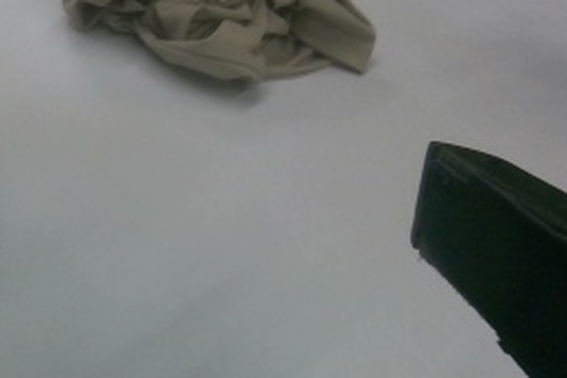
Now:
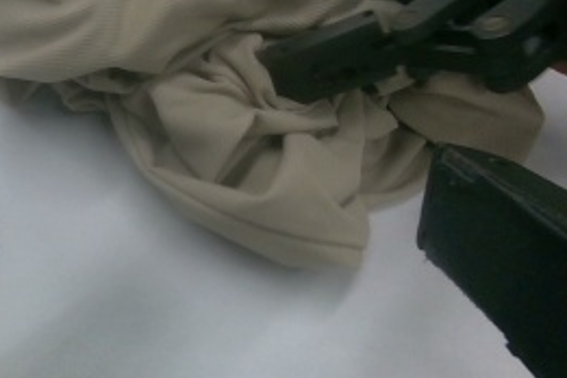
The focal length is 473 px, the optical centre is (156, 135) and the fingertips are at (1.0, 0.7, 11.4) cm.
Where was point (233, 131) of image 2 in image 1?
[190, 12]
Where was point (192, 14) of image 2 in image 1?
out of view
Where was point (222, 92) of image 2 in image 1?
[190, 3]
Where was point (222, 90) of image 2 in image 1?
[190, 2]
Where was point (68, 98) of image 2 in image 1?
[113, 21]
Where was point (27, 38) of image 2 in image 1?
out of view
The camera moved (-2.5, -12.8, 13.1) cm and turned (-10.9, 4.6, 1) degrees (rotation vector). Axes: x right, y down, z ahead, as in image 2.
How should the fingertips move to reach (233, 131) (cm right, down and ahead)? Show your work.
In image 1: (190, 12)
Lens distortion: small
With the camera's turn undone = (190, 12) rotated by (10.9, -4.6, -1) degrees = (150, -90)
Disparity in y = -90 − 131 = -221 px
Pixels from centre = -90 − 135 = -225 px
Depth = (focal length × move down − pixels from centre × move ahead) / disparity = (473 × (-12.8) − (-225) × 13.1) / (-221) = (-6054.4 − (-2947.5)) / (-221) = -3106.9 / (-221) = 14.1 cm
Right of the camera = (x − centre x) × depth / focal length = (233 − 156) × 14.1 / 473 = 2.3 cm
Down from the camera = (y − centre y) × depth / focal length = (131 − 135) × 14.1 / 473 = -0.1 cm
From the fingertips = (right, down, depth) − fingertips = (2.3, -0.1, 14.1) − (1.0, 0.7, 11.4) = (1.3, -0.8, 2.7) cm
Between the fingers? no
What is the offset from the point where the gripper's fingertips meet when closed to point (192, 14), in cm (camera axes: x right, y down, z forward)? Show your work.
In image 1: out of view, so can't triangulate
Depth ≈ 14.7 cm
Right of the camera = (x − centre x) × depth / focal length = (192 − 156) × 14.7 / 473 = 1.1 cm
Down from the camera = (y − centre y) × depth / focal length = (14 − 135) × 14.7 / 473 = -3.8 cm
From the fingertips = (right, down, depth) − fingertips = (1.1, -3.8, 14.7) − (1.0, 0.7, 11.4) = (0.1, -4.5, 3.3) cm
Between the fingers? no
